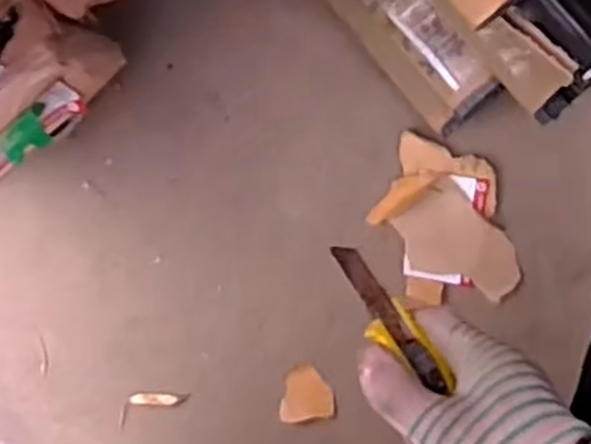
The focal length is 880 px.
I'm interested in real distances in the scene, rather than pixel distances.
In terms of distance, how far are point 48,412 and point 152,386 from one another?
0.311ft

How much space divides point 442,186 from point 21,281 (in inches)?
15.38

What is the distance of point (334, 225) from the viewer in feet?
2.569

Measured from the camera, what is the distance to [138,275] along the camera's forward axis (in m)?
0.812

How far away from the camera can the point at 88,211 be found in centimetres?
81.4

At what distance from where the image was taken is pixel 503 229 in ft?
2.509

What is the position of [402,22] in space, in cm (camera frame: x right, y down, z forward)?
(8.2, -15.1, 67.0)

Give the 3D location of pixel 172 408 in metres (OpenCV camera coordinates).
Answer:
(-0.111, 0.169, 0.801)

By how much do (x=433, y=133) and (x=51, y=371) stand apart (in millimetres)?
402

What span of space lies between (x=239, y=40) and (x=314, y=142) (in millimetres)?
118

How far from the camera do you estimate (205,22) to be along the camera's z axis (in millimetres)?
810

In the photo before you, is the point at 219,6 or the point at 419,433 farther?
the point at 219,6

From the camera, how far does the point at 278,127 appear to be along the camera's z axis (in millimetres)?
797

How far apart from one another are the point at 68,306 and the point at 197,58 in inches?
10.06

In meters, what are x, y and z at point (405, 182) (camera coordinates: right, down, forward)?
(0.096, -0.034, 0.769)

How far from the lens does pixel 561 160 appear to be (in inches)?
29.69

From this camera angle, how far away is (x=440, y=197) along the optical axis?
76.4 centimetres

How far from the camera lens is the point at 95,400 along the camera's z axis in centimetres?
80.3

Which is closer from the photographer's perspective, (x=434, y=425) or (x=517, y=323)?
(x=434, y=425)

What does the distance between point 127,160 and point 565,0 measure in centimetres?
42.2

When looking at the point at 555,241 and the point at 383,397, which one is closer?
the point at 383,397
